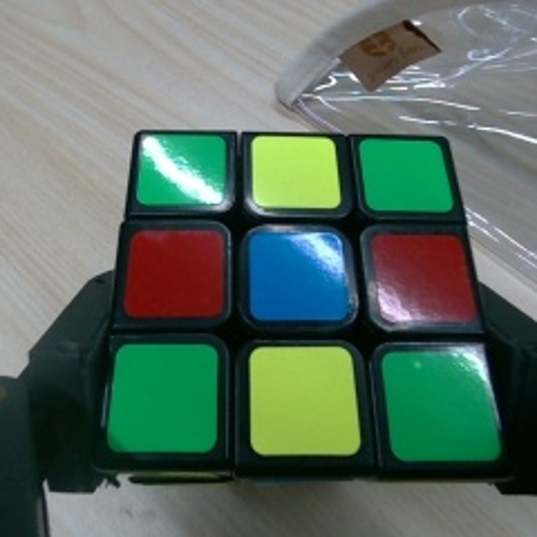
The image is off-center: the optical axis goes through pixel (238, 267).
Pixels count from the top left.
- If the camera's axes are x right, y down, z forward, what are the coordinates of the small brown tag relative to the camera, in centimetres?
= 4.9, -7.2, 16.2
